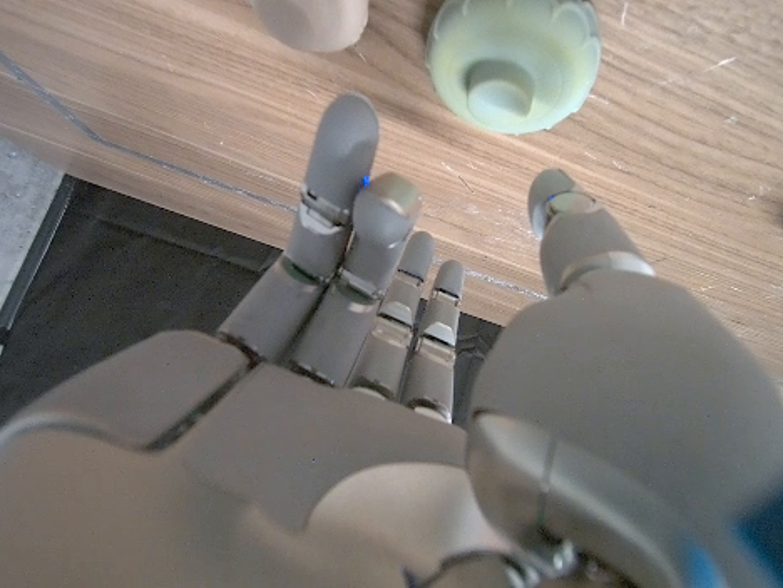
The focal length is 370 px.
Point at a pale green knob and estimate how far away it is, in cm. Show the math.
Location: (514, 46)
Edges: (427, 59), (599, 59)
Span in the image = 599 - 427 = 172 px
Physical span: about 6.1 cm
Depth = focal length * physical span / span in the image = 370 * 6.1 / 172 = 13.1 cm
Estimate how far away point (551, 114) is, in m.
0.15
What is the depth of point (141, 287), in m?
0.64
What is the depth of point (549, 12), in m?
0.12
